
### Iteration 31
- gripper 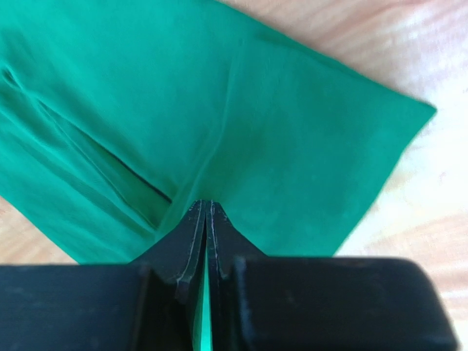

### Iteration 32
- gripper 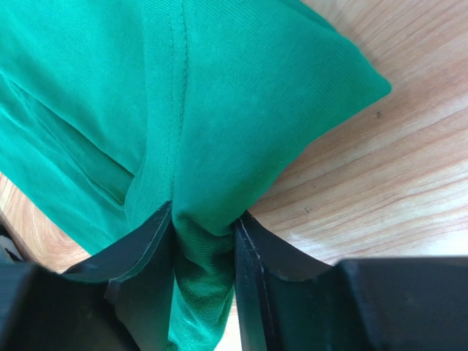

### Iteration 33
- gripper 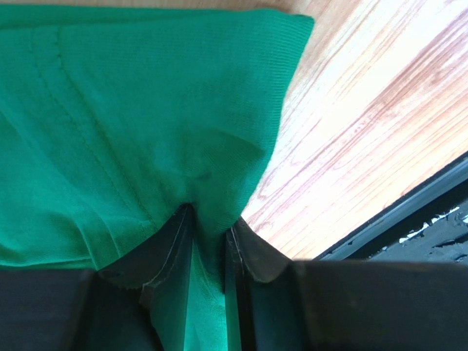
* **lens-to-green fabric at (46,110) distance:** 4.0 inches
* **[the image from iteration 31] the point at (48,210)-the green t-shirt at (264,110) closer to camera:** the green t-shirt at (264,110)
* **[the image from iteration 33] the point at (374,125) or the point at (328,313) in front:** the point at (328,313)
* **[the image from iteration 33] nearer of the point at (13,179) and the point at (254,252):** the point at (254,252)
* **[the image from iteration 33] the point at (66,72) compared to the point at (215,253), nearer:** the point at (66,72)
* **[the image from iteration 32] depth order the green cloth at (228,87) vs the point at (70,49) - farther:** the point at (70,49)
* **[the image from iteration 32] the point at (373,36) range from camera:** 3.7 inches
